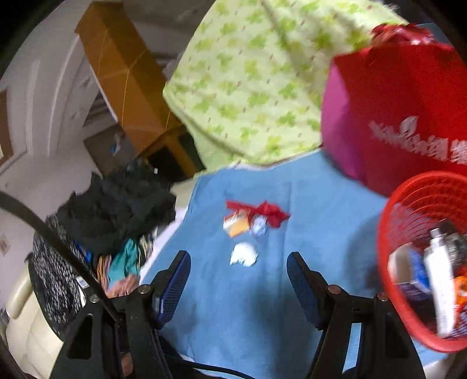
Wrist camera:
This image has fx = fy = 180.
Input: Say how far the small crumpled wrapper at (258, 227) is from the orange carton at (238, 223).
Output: Approximately 0.075m.
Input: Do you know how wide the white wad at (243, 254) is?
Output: Just about 0.064m.
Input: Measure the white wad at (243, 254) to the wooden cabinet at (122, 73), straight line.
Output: That's roughly 1.417m.
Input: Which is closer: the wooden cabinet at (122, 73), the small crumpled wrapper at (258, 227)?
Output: The small crumpled wrapper sits closer.
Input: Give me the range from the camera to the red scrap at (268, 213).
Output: Looks like 0.450m.
